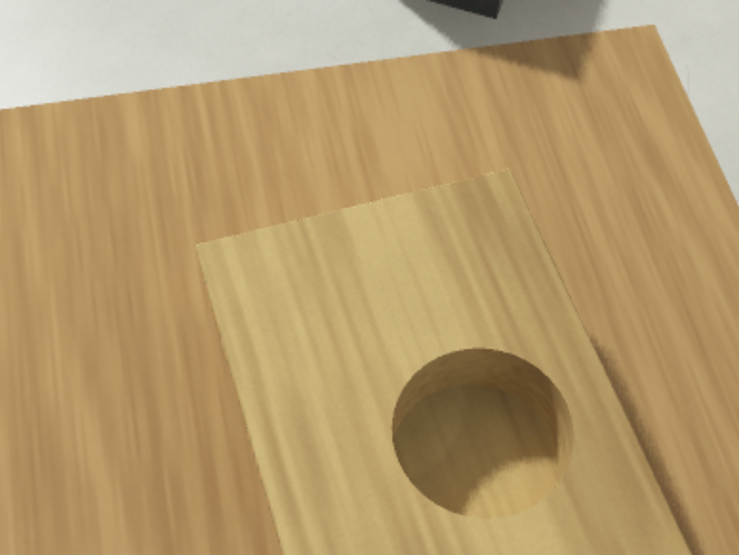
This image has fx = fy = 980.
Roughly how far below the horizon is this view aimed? 59°
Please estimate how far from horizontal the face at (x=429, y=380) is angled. 90°
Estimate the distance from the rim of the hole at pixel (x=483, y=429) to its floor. 2 cm
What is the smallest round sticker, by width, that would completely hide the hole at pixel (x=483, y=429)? 4 cm
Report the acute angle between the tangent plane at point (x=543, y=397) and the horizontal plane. 90°
